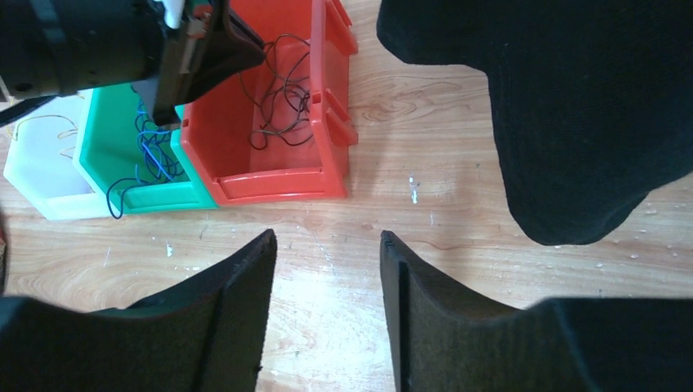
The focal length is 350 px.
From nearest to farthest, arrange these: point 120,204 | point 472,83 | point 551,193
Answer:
point 551,193 < point 472,83 < point 120,204

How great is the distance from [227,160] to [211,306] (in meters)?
0.247

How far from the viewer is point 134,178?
0.342m

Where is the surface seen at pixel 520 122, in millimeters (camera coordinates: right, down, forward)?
(52, -21, 103)

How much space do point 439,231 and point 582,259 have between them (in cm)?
9.1

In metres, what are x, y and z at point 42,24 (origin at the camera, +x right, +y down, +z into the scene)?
(-0.121, -0.068, 0.140)

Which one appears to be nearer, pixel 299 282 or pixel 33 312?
pixel 33 312

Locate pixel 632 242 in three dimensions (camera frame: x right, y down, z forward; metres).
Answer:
(0.180, 0.030, 0.216)

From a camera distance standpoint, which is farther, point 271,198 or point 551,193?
point 271,198

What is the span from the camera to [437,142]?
277 millimetres

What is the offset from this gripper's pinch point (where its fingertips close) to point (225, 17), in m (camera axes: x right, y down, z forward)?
(-0.055, -0.111, 0.031)

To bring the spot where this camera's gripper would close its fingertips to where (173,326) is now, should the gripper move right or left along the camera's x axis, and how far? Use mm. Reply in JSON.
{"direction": "left", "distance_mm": 23}

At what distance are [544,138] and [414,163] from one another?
184mm

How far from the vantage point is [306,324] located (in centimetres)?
28.4

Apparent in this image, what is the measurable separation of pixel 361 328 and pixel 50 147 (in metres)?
0.394

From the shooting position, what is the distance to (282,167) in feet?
1.059

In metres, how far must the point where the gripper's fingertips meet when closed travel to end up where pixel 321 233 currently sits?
0.149

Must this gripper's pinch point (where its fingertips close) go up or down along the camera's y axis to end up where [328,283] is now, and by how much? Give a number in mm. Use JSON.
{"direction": "down", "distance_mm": 53}

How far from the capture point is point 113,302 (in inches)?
14.60

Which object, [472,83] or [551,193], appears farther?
[472,83]

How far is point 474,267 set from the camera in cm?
24.7

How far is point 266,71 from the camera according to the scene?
13.91 inches

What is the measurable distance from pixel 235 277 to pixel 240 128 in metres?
0.256

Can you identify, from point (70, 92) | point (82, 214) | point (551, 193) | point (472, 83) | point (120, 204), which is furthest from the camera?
point (82, 214)

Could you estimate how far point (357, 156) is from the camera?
300 mm

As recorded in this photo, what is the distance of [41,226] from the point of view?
448mm

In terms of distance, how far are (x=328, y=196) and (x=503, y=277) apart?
0.446 feet
